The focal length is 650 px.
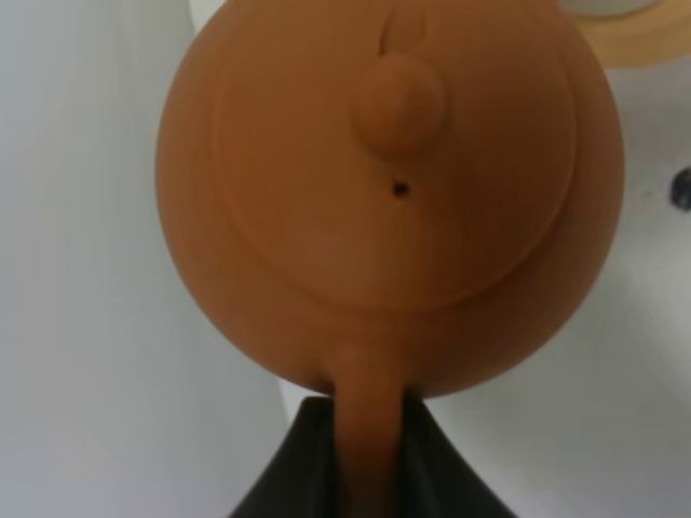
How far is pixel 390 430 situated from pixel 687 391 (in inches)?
4.59

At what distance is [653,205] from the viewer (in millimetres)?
171

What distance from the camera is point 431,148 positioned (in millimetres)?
90

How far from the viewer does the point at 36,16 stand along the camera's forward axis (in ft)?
1.029

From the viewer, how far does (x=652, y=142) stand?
0.169 m

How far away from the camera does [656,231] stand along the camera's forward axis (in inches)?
6.75

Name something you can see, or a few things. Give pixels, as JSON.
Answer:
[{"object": "lid knob", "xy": [400, 99]}]

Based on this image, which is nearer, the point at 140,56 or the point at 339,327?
the point at 339,327

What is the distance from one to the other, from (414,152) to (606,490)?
0.491ft

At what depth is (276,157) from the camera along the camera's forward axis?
9.2 cm

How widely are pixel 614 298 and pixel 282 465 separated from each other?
0.432 ft

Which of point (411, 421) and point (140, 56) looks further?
point (140, 56)

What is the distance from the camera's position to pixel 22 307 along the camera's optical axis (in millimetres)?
293

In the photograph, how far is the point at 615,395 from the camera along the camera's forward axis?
0.187 metres

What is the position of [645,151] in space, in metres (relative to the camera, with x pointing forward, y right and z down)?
(0.171, 0.077, -0.027)

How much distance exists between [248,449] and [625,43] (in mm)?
259

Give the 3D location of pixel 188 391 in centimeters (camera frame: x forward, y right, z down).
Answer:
(32.8, -7.7, 6.7)

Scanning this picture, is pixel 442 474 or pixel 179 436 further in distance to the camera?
pixel 179 436
